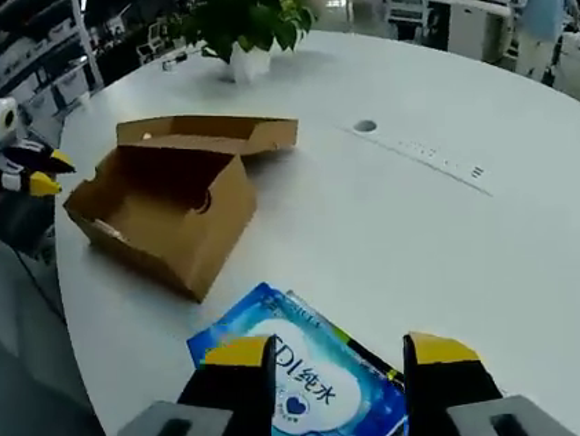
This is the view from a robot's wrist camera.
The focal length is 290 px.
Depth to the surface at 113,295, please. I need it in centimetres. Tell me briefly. In this image, the depth of the surface at 113,295 is roughly 35 centimetres.
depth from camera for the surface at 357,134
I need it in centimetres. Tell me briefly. In this image, the depth of the surface at 357,134 is roughly 48 centimetres.
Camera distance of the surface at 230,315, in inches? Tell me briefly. The surface at 230,315 sits 10 inches from the camera.
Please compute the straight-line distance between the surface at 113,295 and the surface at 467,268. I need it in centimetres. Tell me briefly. The real-world distance between the surface at 113,295 and the surface at 467,268 is approximately 45 centimetres.
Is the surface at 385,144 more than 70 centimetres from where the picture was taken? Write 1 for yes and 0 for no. 0
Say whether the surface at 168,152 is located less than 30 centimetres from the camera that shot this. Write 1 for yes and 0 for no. 0
